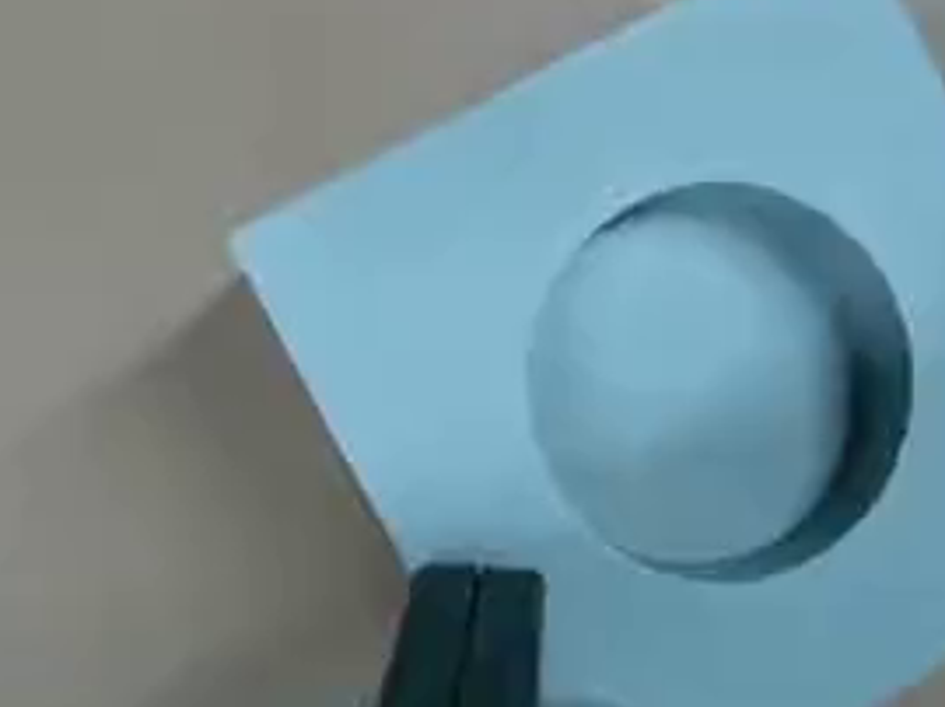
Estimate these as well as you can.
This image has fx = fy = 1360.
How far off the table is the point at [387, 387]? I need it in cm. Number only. 8.1
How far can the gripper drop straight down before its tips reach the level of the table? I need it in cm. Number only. 8.6
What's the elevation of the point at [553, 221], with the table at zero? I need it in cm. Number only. 8.0
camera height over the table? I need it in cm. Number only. 24.5
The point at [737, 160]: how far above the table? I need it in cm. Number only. 8.0
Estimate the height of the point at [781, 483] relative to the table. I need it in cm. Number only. 6.7
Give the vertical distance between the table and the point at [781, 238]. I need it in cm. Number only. 6.8
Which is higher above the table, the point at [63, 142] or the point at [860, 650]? point at [860, 650]
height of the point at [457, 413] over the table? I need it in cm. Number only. 8.1
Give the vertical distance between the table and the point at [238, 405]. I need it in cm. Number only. 0.0
